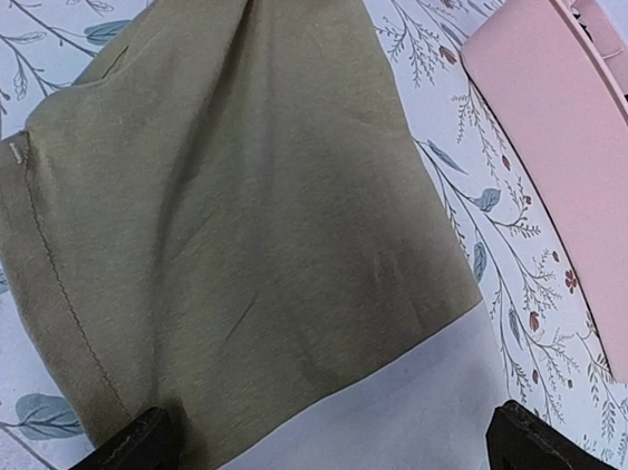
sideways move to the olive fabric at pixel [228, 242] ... Left by 0.033 metres.
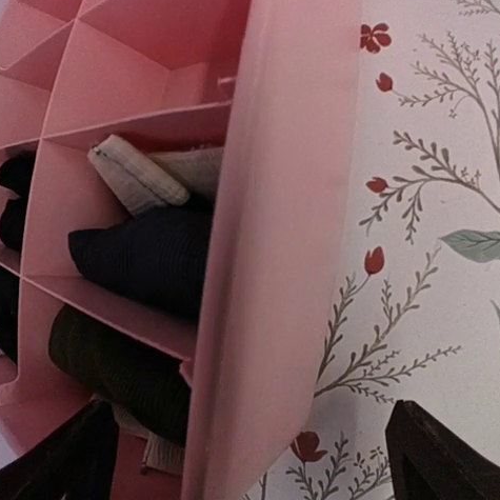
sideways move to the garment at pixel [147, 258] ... Left by 0.035 metres.
